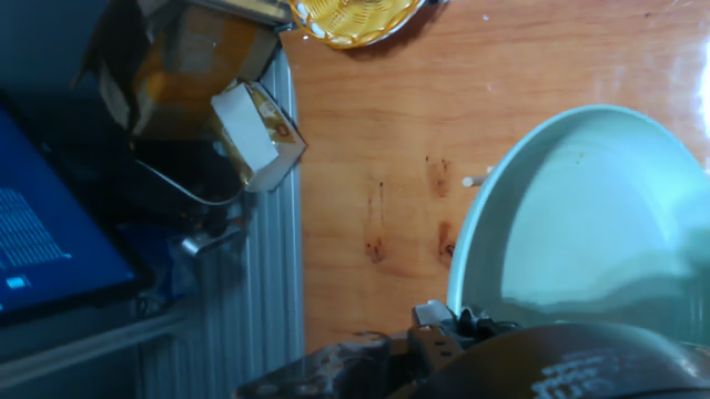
As seen in the photo, which lies farther from the camera: pixel <352, 190> or pixel <273, 288>?
Pixel <273, 288>
Could you check which is nearer to the camera, pixel <661, 74> or pixel <297, 186>?
Pixel <661, 74>
Between pixel <73, 197> and pixel <661, 74>, what's the distance, in m? A rough figure will do.
0.63 m
how far away is pixel <372, 121> from the camera in this shot
I need it in m. A rough figure will do.
0.58 m
